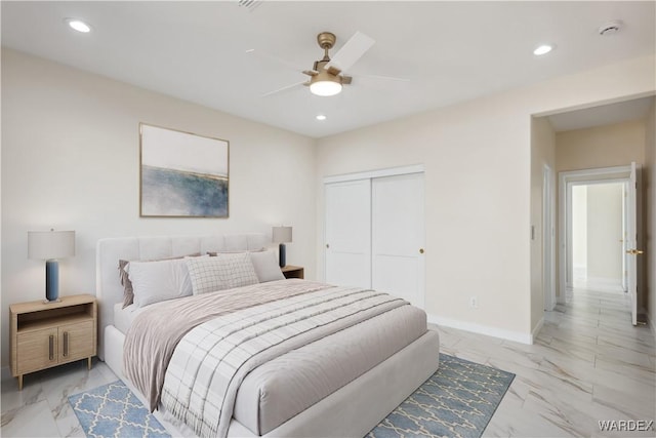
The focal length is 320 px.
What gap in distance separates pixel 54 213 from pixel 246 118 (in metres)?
2.47

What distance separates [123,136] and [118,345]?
6.74 ft

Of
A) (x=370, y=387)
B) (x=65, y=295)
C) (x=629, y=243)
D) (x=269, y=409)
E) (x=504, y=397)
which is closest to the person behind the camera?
(x=269, y=409)

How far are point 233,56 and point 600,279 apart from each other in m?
8.38

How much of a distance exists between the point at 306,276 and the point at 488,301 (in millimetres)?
2778

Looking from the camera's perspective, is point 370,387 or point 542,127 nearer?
point 370,387

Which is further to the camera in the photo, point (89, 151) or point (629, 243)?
point (629, 243)

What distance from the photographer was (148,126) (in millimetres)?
3480

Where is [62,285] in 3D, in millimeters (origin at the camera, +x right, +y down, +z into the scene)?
(-2424, 607, 2893)

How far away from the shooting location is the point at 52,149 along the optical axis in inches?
113

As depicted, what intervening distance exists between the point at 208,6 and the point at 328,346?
7.61ft

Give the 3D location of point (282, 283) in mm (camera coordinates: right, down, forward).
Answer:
(-479, 678, 3330)

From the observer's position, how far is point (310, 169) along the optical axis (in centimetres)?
546

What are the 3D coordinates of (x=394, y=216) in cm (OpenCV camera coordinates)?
(97, -3, 465)

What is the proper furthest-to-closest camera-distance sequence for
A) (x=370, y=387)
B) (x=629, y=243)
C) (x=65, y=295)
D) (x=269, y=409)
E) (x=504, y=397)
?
1. (x=629, y=243)
2. (x=65, y=295)
3. (x=504, y=397)
4. (x=370, y=387)
5. (x=269, y=409)

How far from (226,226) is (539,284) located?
13.2 feet

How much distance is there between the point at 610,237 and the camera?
270 inches

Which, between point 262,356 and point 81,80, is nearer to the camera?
point 262,356

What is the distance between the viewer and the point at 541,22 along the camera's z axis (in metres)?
2.26

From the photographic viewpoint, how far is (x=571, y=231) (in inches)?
220

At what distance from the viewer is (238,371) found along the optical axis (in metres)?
1.58

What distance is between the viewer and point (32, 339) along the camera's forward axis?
8.09ft

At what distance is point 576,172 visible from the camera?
5074 mm
